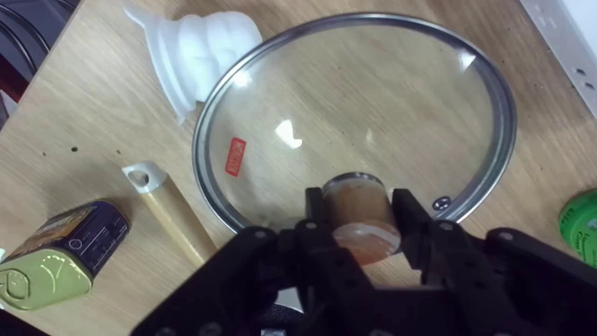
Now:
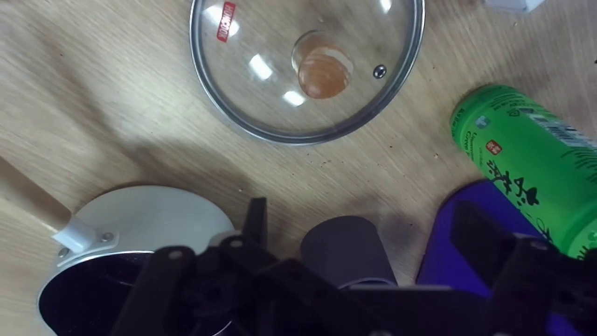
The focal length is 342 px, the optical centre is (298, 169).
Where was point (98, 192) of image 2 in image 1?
hidden
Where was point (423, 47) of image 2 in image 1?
[531, 151]
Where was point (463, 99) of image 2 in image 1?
[572, 199]
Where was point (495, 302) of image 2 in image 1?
on the gripper
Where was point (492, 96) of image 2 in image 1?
out of view
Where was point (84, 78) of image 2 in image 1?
[248, 159]
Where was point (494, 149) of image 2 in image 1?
out of view
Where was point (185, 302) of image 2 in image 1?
on the gripper
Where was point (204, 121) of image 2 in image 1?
hidden
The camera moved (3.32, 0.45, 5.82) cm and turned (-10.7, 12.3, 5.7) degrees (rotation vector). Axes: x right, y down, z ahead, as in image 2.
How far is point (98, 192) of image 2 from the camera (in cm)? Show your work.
In image 1: hidden, so can't triangulate
Depth by eye ≈ 30.8 cm
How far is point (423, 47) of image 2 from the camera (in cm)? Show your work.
In image 1: (531, 151)
Lens distortion: small
With the camera's turn undone = (531, 151) rotated by (10.7, -12.3, -5.7) degrees = (436, 73)
Parallax in y = 73 - 47 = 26 px
Pixels from centre = 73 - 169 = -96 px
Depth = (focal length * move down - pixels from centre * move ahead) / parallax = (342 * 0.45 - (-96) * 5.82) / 26 = (153.9 - (-558.72)) / 26 = 712.62 / 26 = 27.4 cm
